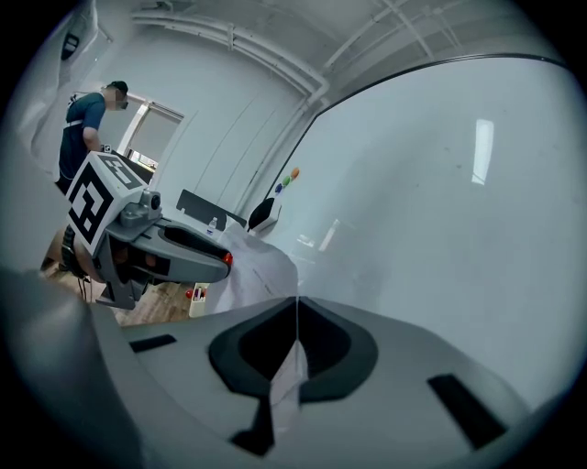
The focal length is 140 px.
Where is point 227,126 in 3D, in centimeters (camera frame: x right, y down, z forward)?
(-76.3, -117.3, 122.9)

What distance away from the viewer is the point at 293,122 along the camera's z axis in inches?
55.13

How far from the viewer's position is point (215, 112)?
3.710 ft

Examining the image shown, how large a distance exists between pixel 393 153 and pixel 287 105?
1917 mm

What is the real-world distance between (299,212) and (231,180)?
150.1 cm

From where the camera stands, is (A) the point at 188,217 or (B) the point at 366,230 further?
(A) the point at 188,217

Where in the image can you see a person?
(86, 119)

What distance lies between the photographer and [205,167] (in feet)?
4.24

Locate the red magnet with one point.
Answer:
[227,259]

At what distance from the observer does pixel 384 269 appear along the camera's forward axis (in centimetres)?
9.4

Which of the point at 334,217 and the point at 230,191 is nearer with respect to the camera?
the point at 334,217

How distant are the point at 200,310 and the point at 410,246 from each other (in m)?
0.53

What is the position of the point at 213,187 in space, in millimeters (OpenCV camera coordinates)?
(-924, -505, 1383)

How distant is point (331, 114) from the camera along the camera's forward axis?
315mm

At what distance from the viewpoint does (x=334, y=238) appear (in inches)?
5.89

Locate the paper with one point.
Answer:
(261, 271)

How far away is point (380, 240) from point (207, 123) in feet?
6.26

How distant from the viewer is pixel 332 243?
0.15m

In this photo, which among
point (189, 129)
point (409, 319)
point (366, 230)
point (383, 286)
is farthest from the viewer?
point (189, 129)

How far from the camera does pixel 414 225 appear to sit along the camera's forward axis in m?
0.09
